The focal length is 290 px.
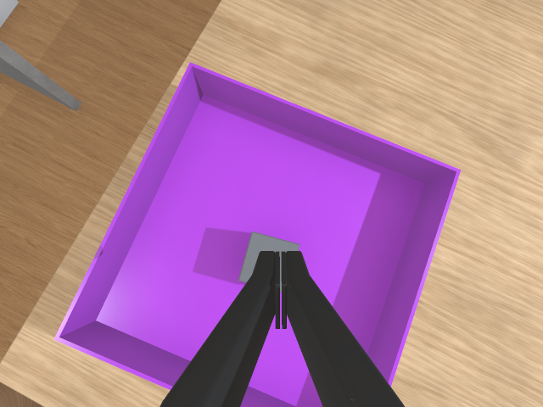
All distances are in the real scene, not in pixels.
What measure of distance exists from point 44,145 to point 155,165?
1183mm

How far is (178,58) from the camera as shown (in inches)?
48.26

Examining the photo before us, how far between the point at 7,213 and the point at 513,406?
151.0 centimetres

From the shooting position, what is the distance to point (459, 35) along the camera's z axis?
36.0cm

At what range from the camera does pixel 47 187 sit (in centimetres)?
113.7

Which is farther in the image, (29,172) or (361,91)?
(29,172)

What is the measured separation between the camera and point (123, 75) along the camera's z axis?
1210mm

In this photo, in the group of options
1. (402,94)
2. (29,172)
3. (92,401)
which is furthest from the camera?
(29,172)

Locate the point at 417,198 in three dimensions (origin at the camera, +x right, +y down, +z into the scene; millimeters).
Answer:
(162, -5, 327)

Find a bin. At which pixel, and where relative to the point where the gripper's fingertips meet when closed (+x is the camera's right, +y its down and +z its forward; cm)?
(271, 186), offset (-0.4, -5.0, 18.7)

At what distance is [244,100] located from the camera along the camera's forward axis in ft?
1.014

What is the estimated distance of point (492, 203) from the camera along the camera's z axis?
13.07 inches

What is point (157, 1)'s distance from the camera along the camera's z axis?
1.260m

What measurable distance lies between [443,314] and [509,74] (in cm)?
29.6

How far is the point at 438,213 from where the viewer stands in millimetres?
278

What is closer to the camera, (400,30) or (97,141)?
(400,30)

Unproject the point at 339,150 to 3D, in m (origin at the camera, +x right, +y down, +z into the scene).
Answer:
(0.077, -0.060, 0.333)

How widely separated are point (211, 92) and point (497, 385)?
0.433 metres
